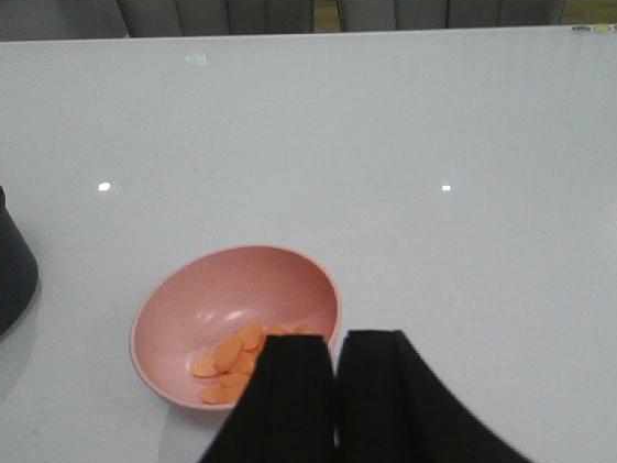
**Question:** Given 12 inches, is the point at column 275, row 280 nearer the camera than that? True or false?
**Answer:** False

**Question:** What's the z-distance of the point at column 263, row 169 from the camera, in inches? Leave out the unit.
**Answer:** 22.8

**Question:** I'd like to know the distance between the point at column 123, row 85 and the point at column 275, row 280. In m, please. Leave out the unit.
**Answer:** 0.512

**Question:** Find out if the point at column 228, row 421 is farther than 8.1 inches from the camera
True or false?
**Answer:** False

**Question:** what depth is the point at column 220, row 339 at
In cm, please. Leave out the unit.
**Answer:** 39.5

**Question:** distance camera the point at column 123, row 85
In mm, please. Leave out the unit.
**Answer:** 783

